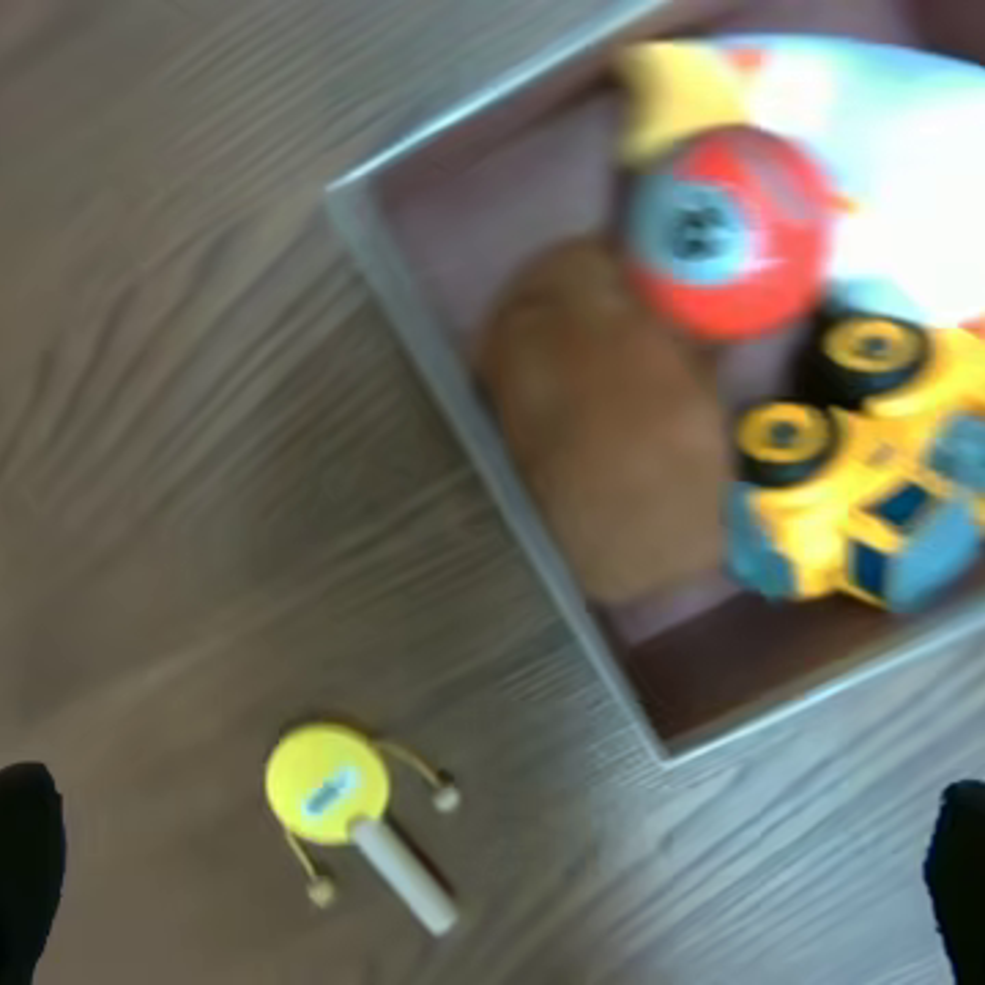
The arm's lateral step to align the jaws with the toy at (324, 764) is 7.1 centimetres to the left.
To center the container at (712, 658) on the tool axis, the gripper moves 7.3 centimetres to the right and 11.3 centimetres down.
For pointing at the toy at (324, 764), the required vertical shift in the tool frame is down.
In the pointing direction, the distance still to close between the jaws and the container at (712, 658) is 18.1 centimetres.
